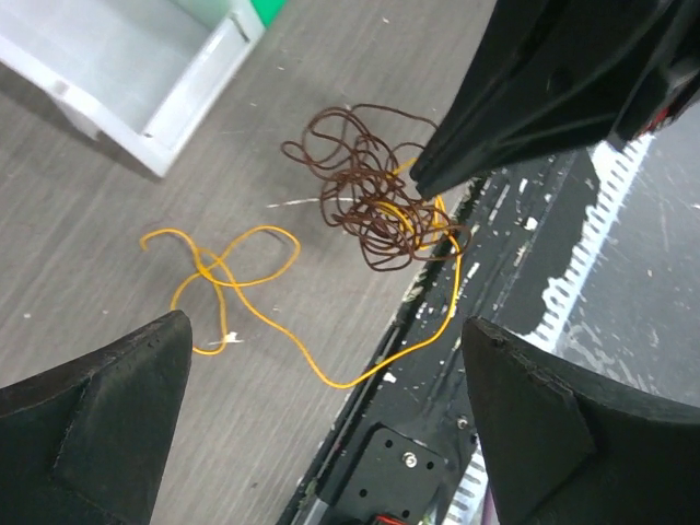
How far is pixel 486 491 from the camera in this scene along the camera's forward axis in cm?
38.6

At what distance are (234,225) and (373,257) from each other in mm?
107

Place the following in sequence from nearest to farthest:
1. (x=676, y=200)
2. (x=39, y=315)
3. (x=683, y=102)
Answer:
1. (x=683, y=102)
2. (x=39, y=315)
3. (x=676, y=200)

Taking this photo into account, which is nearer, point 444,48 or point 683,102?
point 683,102

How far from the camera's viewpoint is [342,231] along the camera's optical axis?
356 mm

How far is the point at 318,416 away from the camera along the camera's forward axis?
34.8 centimetres

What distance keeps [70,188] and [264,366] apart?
6.90 inches

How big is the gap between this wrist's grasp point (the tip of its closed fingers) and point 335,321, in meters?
0.205

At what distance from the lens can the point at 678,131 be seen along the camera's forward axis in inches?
18.14

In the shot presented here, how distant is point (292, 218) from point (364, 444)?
178 millimetres

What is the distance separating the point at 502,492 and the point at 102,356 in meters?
0.099

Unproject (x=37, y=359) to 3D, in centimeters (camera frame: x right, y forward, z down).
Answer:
(-19.8, 29.0, 6.1)

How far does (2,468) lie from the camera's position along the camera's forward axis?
6.2 centimetres

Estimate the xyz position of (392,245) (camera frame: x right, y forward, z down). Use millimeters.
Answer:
(30, 349, -12)

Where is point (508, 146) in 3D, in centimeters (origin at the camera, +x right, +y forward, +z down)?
(6.6, 20.0, -4.9)

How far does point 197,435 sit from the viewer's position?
1.049ft

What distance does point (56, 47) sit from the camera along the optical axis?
296 mm

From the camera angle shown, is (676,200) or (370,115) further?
(676,200)

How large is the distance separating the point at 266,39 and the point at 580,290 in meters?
0.331

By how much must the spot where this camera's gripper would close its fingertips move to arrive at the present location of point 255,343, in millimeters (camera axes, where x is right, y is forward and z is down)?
(-59, 185, 39)

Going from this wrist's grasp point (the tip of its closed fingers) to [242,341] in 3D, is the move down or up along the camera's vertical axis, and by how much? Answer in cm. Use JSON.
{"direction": "down", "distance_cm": 3.7}

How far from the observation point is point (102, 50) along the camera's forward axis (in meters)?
0.304

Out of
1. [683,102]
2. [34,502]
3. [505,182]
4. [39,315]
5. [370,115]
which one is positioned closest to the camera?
[34,502]

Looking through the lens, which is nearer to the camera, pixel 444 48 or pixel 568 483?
pixel 568 483

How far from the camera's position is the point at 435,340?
0.377m

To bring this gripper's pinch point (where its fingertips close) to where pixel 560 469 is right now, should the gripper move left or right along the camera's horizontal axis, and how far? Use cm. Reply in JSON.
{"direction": "right", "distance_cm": 4.6}

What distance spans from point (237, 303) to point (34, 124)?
17.4cm
